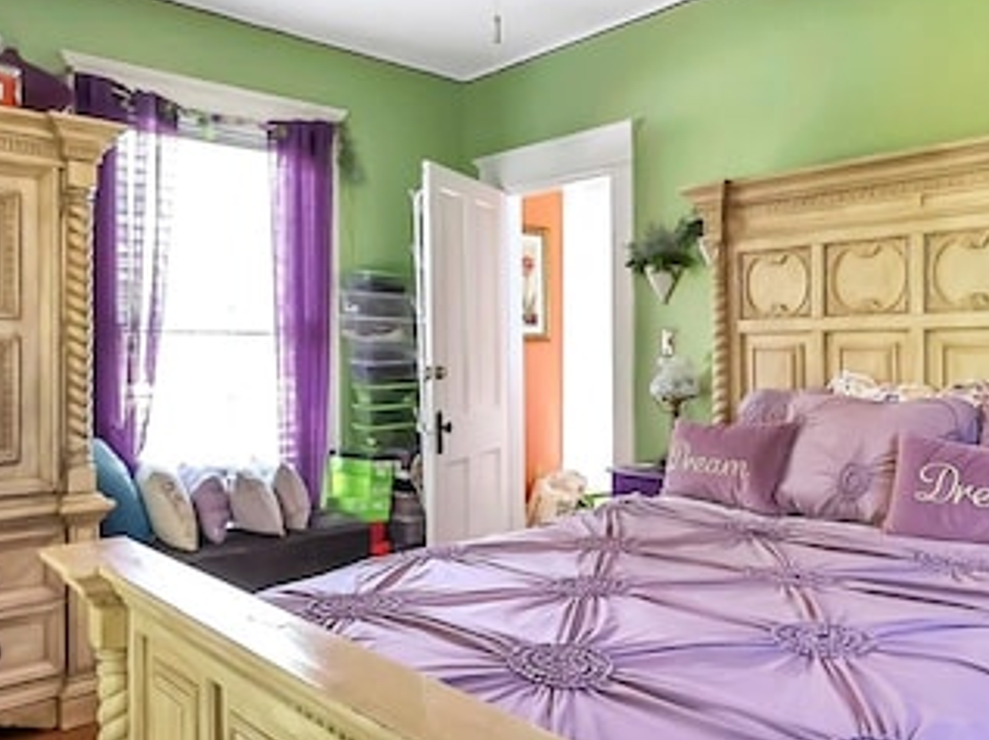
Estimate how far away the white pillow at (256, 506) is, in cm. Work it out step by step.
Edge pixels: (251, 471), (251, 533)
Physical size: about 24.8 cm
Apparent size = 533 - 471 = 62 px
Focal length: about 860 px
Distance from the camera = focal length * physical size / apparent size = 860 * 24.8 / 62 = 344.0 cm
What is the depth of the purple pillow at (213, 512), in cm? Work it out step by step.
Edge pixels: (204, 472), (222, 543)
Physical size: about 27.9 cm
Apparent size = sqrt((222 - 204)^2 + (543 - 472)^2) = 73 px
Distance from the camera = focal length * physical size / apparent size = 860 * 27.9 / 73 = 328.7 cm
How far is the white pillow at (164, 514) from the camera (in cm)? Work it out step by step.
Edge pixels: (156, 466), (182, 552)
Physical size: about 33.0 cm
Apparent size = sqrt((182 - 156)^2 + (552 - 466)^2) = 90 px
Distance from the camera = focal length * physical size / apparent size = 860 * 33.0 / 90 = 315.3 cm
